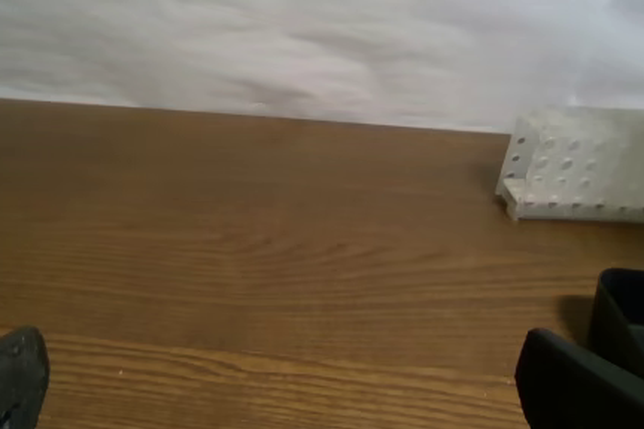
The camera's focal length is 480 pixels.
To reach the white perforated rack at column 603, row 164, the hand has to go right.
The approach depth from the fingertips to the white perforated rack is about 33.2 centimeters.
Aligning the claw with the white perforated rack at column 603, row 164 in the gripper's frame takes 26.6 centimeters to the right and 10.3 centimeters down.
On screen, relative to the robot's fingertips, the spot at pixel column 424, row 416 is lower.
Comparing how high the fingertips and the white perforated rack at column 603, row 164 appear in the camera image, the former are lower.
